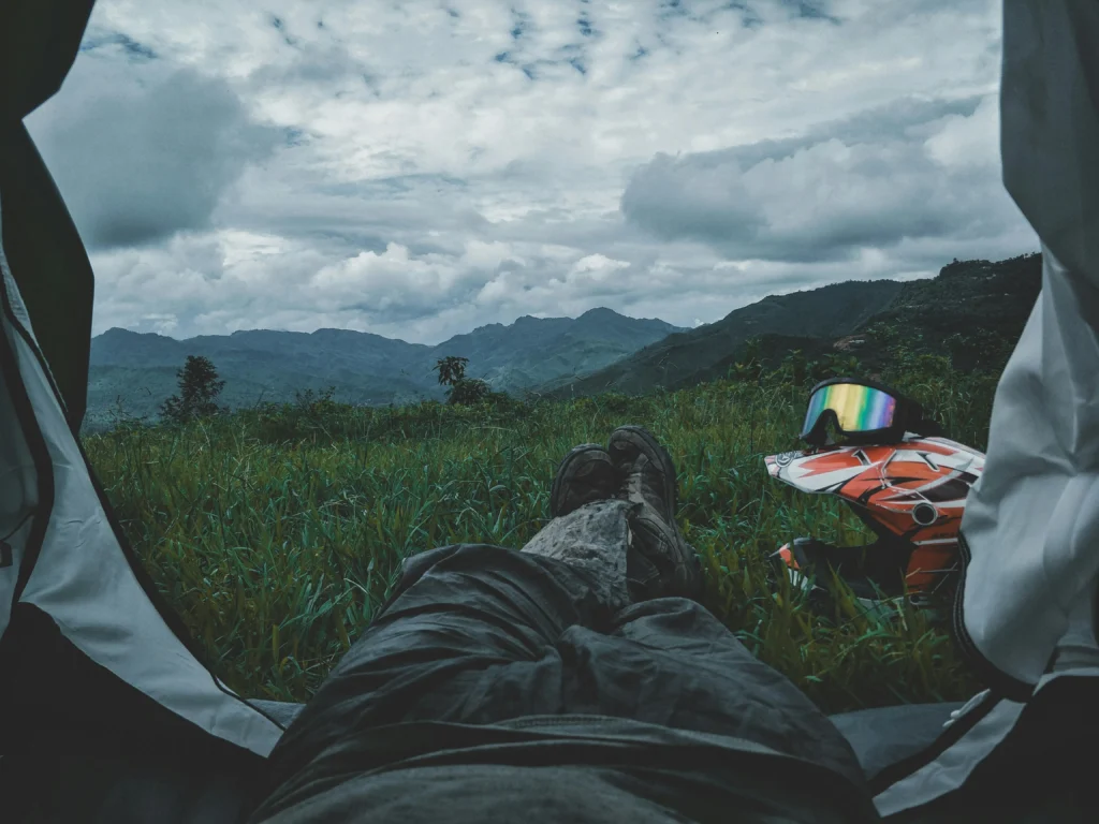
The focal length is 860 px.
The object referred to as the hiking boot located at <651, 516> is roughly 0.3 m long.
